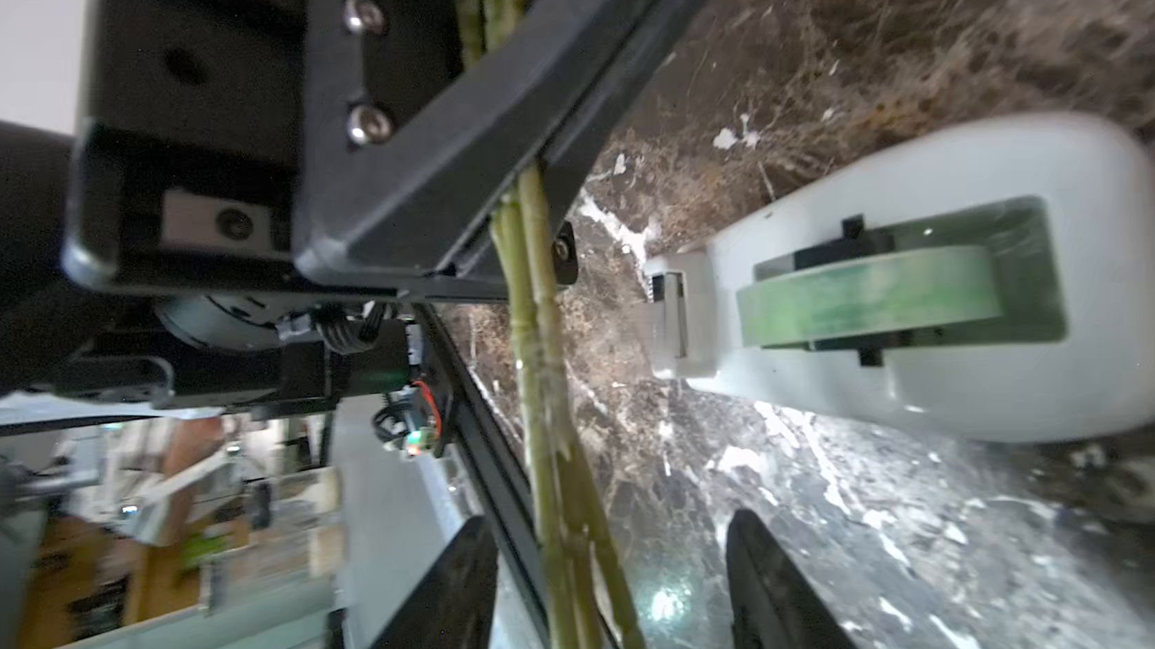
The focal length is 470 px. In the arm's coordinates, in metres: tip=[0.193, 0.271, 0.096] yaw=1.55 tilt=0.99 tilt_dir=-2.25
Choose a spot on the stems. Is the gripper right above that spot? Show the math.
Stems: at (534, 292)
Going straight down, the gripper lands at: (820, 457)
Gap right in the image: about 0.005 m (measured in the arm's xy plane; from this camera angle, the point appears left of the landing spot)
Gap up in the image: about 0.046 m
Image right, in the arm's axes = (cos(yaw), sin(yaw)) = (cos(1.55), sin(1.55)) = (0.021, 1.000)
Image up, in the arm's axes = (-sin(yaw), cos(yaw)) = (-1.000, 0.021)
Move = gap right * image right + gap up * image up = 0.005 * (0.021, 1.000) + 0.046 * (-1.000, 0.021) = (-0.046, 0.006) m
New position = tip + move = (0.193, 0.271) + (-0.046, 0.006) = (0.147, 0.277) m
Distance to move = sqrt((-0.046)^2 + 0.006^2) = 0.046 m
Lined up (within 0.02 m)? 0.046 >= 0.02, so no
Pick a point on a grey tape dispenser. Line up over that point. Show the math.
Grey tape dispenser: at (956, 292)
Going straight down, the gripper lands at: (820, 457)
Gap right in the image: about 0.052 m
Gap up in the image: about 0.047 m
Image right, in the arm's axes = (cos(yaw), sin(yaw)) = (cos(1.55), sin(1.55)) = (0.021, 1.000)
Image up, in the arm's axes = (-sin(yaw), cos(yaw)) = (-1.000, 0.021)
Move = gap right * image right + gap up * image up = 0.052 * (0.021, 1.000) + 0.047 * (-1.000, 0.021) = (-0.046, 0.053) m
New position = tip + move = (0.193, 0.271) + (-0.046, 0.053) = (0.147, 0.324) m
Distance to move = sqrt((-0.046)^2 + 0.053^2) = 0.070 m
Already lined up (within 0.02 m)? 0.070 >= 0.02, so no
